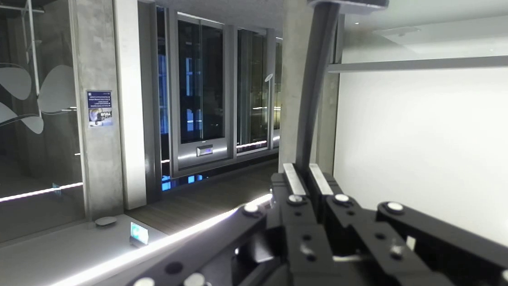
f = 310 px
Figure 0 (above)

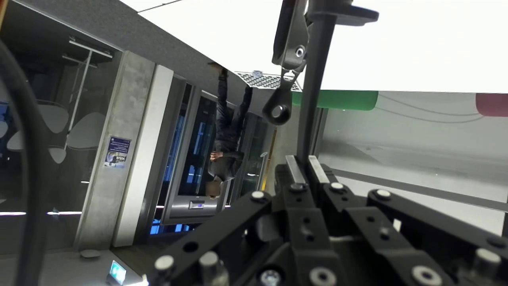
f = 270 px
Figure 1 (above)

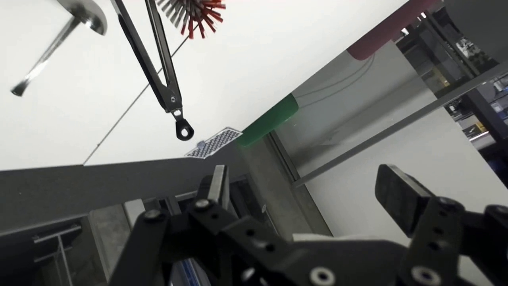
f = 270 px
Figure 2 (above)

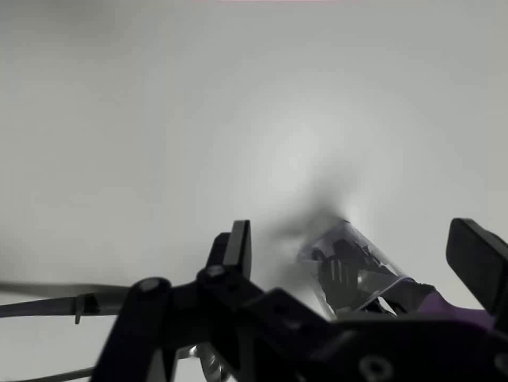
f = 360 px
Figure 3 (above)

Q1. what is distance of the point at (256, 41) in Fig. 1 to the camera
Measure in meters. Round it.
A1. 0.9 m.

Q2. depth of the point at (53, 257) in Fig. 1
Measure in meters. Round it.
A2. 3.4 m.

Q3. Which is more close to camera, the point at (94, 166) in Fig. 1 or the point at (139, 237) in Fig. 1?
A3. The point at (94, 166) in Fig. 1.

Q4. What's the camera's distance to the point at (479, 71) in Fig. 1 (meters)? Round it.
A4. 0.8 m.

